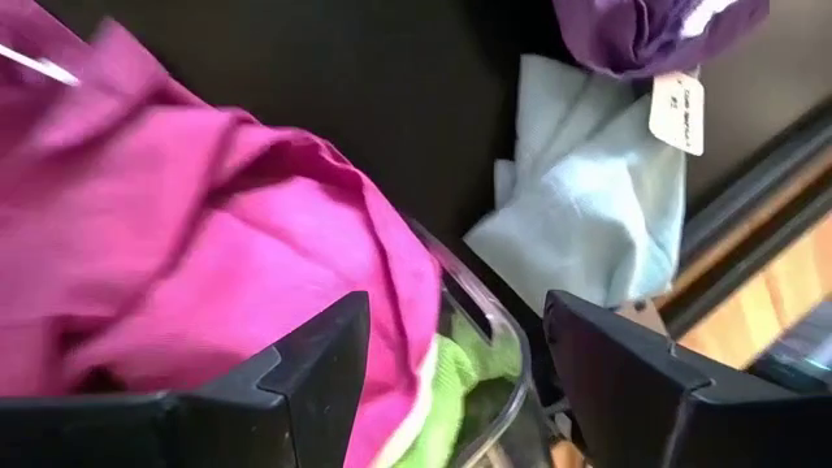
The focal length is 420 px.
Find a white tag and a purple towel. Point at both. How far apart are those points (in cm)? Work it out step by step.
White tag: pixel (677, 104), depth ≈ 22.2 cm
Purple towel: pixel (633, 38), depth ≈ 20.7 cm
Offset across the image ≈ 4.2 cm
Depth offset = 22.2 − 20.7 = 1.5 cm
Distance = √(offset across the image² + depth offset²) = √(4.2² + 1.5²) = 4.5 cm
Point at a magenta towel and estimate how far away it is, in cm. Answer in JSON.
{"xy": [195, 222], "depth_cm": 17.0}
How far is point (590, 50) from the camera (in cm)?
20.8
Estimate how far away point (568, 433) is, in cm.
26.2
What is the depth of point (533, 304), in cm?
25.7
